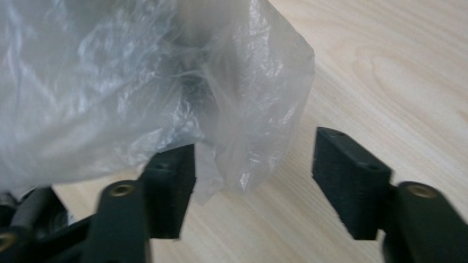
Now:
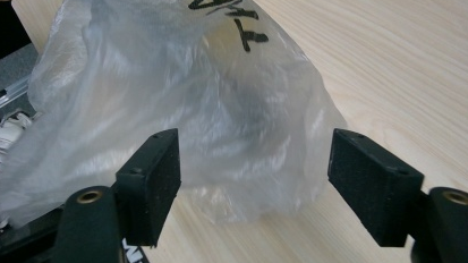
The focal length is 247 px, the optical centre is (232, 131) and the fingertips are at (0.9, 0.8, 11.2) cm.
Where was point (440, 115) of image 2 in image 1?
[443, 29]
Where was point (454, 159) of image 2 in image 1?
[462, 83]
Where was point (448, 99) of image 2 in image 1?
[454, 5]
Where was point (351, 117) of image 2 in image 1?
[330, 48]
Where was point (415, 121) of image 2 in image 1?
[411, 42]
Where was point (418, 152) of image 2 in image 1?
[416, 82]
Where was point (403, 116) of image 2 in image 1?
[396, 37]
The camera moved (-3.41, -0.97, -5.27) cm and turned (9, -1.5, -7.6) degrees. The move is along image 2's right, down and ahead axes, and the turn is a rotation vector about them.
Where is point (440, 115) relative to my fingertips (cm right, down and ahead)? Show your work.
Same point in image 1: (443, 29)
Lens distortion: small
Corrected for the turn = (443, 29) rotated by (-9, 1.5, 7.6) degrees = (454, 98)
Shift in y = 98 - 115 = -17 px
Pixels from centre = 98 - 131 = -33 px
Depth = (focal length · move down - pixels from centre · move ahead) / shift = (247 · (-0.97) - (-33) · (-5.27)) / (-17) = (-239.59 - 173.91) / (-17) = -413.5 / (-17) = 24.3 cm
Right of the camera ≈ 20.7 cm
Down from the camera ≈ -1.6 cm
Offset = (right, down, depth) - fingertips = (20.7, -1.6, 24.3) - (0.9, 0.8, 11.2) = (19.8, -2.4, 13.1) cm
Is that point where the fingertips would close? no
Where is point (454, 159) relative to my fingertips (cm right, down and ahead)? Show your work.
Same point in image 1: (462, 83)
Lens distortion: small
Corrected for the turn = (462, 83) rotated by (-9, 1.5, 7.6) degrees = (474, 153)
Shift in x = 474 - 454 = 20 px
Pixels from centre = 474 - 232 = 242 px
Depth = (focal length · move right - pixels from centre · move ahead) / shift = (247 · (-3.41) - 242 · (-5.27)) / 20 = (-842.27 - (-1275.34)) / 20 = 433.07 / 20 = 21.7 cm
Right of the camera ≈ 19.8 cm
Down from the camera ≈ 2.5 cm
Offset = (right, down, depth) - fingertips = (19.8, 2.5, 21.7) - (0.9, 0.8, 11.2) = (18.9, 1.7, 10.5) cm
Is that point where the fingertips would close? no
